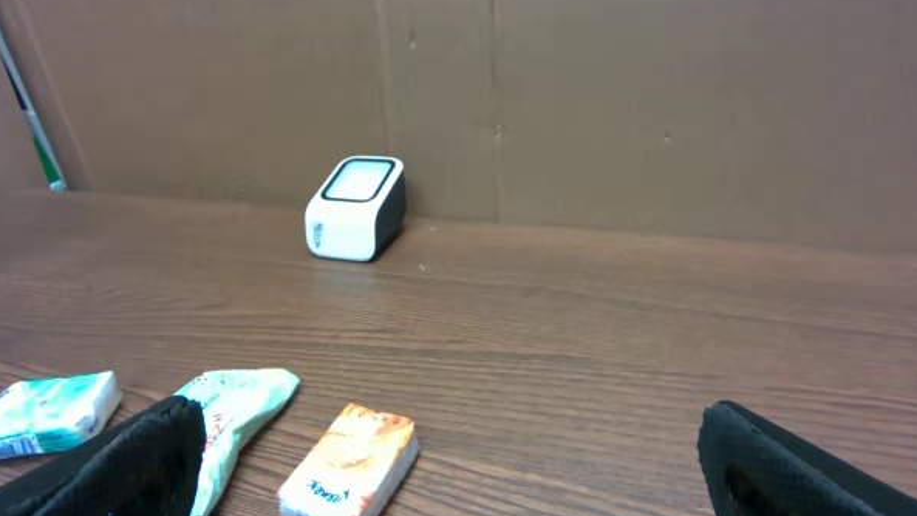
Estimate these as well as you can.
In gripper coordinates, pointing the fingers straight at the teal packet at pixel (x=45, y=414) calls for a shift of 0.28 m to the left and 0.17 m down.
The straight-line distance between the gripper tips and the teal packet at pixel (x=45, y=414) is 0.37 m.
